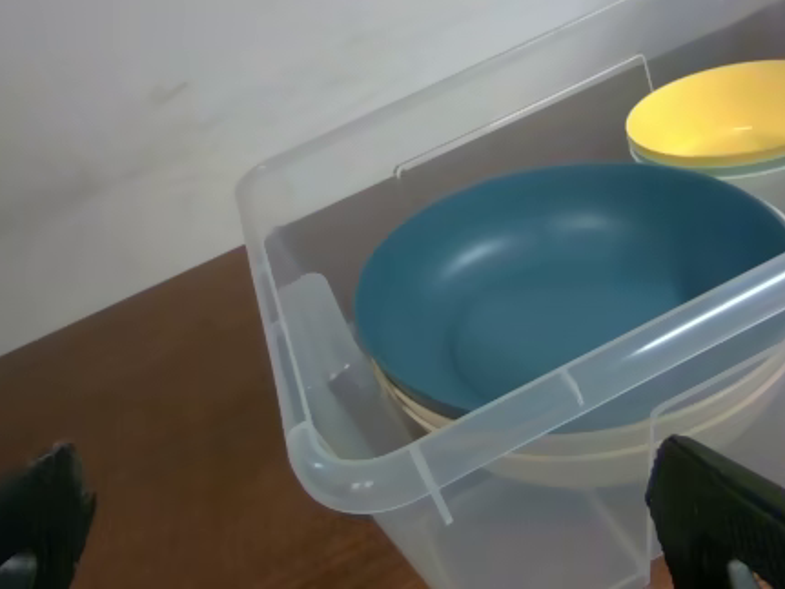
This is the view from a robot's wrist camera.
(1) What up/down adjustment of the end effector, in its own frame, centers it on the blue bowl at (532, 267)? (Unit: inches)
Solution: 4 inches down
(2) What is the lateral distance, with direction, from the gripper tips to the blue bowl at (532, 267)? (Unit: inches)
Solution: 4 inches to the right
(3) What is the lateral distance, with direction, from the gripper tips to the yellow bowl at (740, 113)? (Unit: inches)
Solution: 10 inches to the right
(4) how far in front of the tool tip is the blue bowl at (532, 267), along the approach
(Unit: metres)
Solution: 0.25 metres
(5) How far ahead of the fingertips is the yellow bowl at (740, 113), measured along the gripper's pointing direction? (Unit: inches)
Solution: 13 inches
